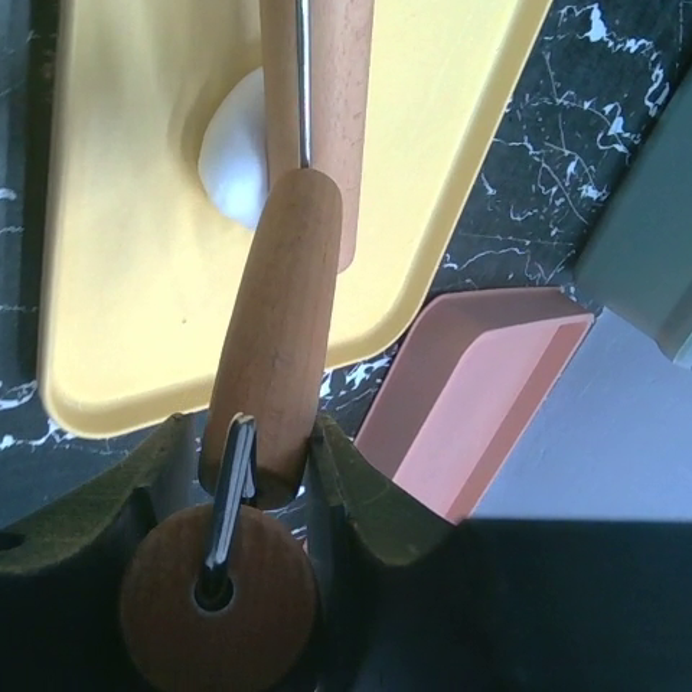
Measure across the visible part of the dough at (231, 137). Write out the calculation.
Actual span ~ 4.1 cm
Endpoints: (229, 92), (235, 219)
Span in pixels = sqrt((235 - 229)**2 + (219 - 92)**2) = 127 px
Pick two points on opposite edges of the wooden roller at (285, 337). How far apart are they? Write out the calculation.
Actual span ~ 2.2 cm
Endpoints: (229, 325), (326, 347)
Span in pixels = sqrt((326 - 229)**2 + (347 - 325)**2) = 99 px
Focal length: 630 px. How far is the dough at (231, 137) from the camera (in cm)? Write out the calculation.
Depth = focal length * actual span / span in pixels = 630 * 4.1 / 127 = 20.3 cm
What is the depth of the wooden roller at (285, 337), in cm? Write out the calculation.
Depth = focal length * actual span / span in pixels = 630 * 2.2 / 99 = 14.0 cm
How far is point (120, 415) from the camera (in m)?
0.258
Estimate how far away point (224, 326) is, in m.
0.275
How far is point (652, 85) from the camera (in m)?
0.428
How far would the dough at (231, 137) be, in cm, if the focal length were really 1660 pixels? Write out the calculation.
Depth = focal length * actual span / span in pixels = 1660 * 4.1 / 127 = 53.6 cm
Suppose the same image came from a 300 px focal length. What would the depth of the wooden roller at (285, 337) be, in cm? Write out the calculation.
Depth = focal length * actual span / span in pixels = 300 * 2.2 / 99 = 6.7 cm
